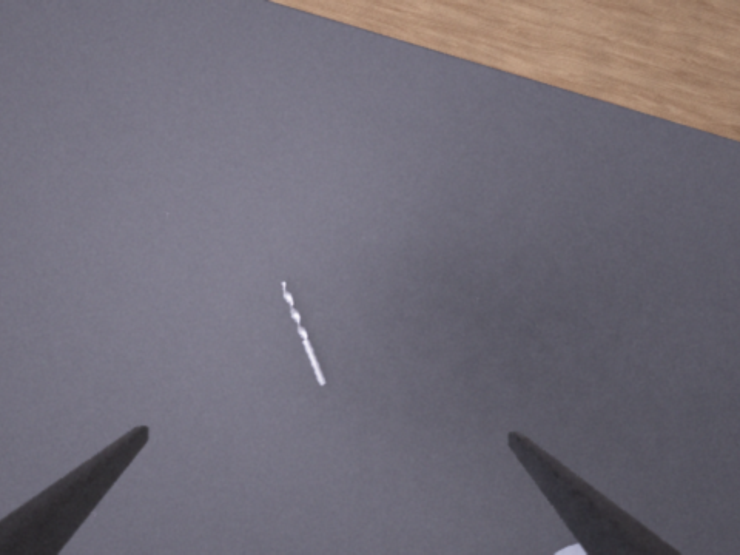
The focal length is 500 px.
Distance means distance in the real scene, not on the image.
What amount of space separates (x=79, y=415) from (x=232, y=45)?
0.273 meters

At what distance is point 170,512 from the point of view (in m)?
0.348

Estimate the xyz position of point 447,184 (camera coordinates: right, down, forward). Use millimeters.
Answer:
(53, -63, 341)

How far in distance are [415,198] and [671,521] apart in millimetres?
305

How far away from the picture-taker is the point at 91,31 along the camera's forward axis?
0.312m

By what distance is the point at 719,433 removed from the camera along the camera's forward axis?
1.229 feet

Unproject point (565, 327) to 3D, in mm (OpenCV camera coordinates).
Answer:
(137, 35, 358)

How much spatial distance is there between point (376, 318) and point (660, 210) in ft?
0.688

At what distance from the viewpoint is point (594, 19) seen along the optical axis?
1.110 metres

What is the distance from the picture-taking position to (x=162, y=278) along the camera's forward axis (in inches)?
13.05

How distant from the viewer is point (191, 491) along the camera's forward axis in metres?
0.348

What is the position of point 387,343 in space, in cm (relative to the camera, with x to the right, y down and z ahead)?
(1.2, 4.6, 34.8)

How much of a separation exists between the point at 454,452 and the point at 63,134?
1.130 feet

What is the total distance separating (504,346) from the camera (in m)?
0.355

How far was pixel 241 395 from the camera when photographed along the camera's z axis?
34.4 cm

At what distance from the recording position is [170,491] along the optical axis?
1.137 ft
